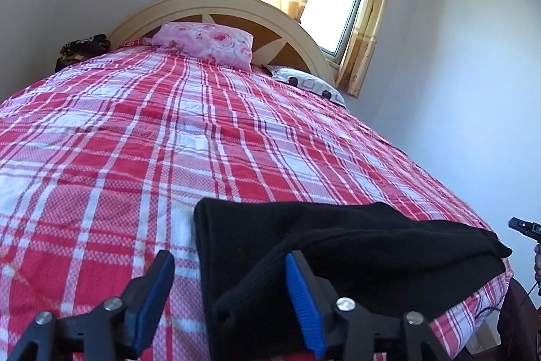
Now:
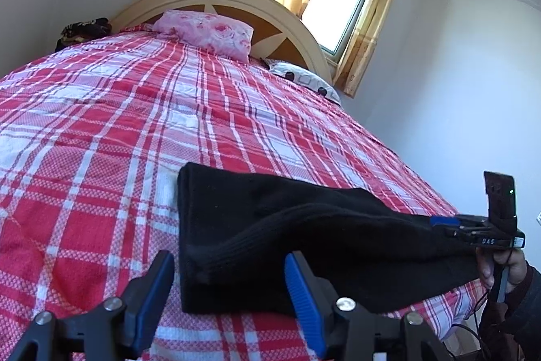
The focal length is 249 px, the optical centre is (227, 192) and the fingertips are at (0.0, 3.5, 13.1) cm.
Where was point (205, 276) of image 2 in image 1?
[231, 319]
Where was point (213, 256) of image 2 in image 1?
[235, 293]
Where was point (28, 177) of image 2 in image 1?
[32, 224]
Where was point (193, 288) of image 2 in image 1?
[220, 337]
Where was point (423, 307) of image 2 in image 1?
[446, 318]
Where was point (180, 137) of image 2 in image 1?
[191, 163]
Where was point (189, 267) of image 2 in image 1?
[214, 314]
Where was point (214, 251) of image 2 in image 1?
[236, 288]
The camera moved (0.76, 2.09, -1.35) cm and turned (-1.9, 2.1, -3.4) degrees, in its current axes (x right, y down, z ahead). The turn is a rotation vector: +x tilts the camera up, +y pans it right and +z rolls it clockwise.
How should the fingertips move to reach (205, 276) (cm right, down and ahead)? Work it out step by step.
Match in image 1: (231, 319)
Lens distortion: too large to triangulate
Depth ≈ 13.9 cm
Right of the camera = (x - centre x) * depth / focal length = (205 - 227) * 13.9 / 249 = -1.2 cm
Down from the camera = (y - centre y) * depth / focal length = (276 - 192) * 13.9 / 249 = 4.7 cm
From the fingertips = (right, down, depth) - fingertips = (-1.2, 4.7, 13.9) - (0.0, 3.5, 13.1) = (-1.2, 1.2, 0.8) cm
Between the fingers? maybe
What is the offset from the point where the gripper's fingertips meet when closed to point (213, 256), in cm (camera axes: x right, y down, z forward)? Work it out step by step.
Match in image 1: (235, 293)
Lens distortion: too large to triangulate
Depth ≈ 14.5 cm
Right of the camera = (x - centre x) * depth / focal length = (213 - 227) * 14.5 / 249 = -0.8 cm
Down from the camera = (y - centre y) * depth / focal length = (256 - 192) * 14.5 / 249 = 3.7 cm
From the fingertips = (right, down, depth) - fingertips = (-0.8, 3.7, 14.5) - (0.0, 3.5, 13.1) = (-0.8, 0.2, 1.4) cm
Between the fingers? maybe
